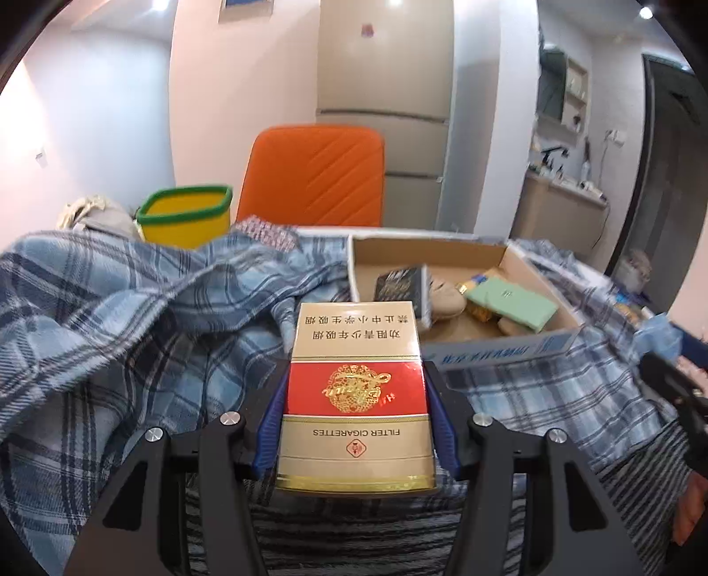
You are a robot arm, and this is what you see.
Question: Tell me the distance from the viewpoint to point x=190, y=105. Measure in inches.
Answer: 42 inches

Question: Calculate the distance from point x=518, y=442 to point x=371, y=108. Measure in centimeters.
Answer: 106 centimeters

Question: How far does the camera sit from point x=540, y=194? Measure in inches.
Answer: 43 inches

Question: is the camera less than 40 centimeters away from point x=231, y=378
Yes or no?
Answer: Yes

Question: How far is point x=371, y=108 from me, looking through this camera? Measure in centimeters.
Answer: 83 centimeters

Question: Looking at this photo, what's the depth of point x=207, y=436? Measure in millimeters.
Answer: 63 millimeters

